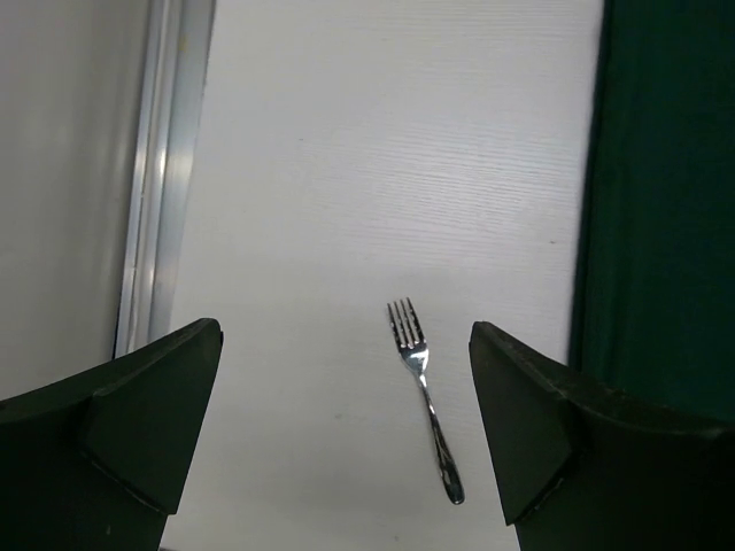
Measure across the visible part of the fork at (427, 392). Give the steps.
True size ≈ 16.3 cm
Endpoints: (397, 300), (463, 500)
Size in pixels = √((463 - 397)² + (500 - 300)²) = 211 px
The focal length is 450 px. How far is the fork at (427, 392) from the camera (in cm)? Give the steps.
Depth = focal length × true size / size in pixels = 450 × 16.3 / 211 = 34.8 cm
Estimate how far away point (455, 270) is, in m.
0.357
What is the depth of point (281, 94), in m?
0.381
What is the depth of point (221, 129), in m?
0.386
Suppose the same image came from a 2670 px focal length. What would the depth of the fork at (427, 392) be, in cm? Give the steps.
Depth = focal length × true size / size in pixels = 2670 × 16.3 / 211 = 206.3 cm
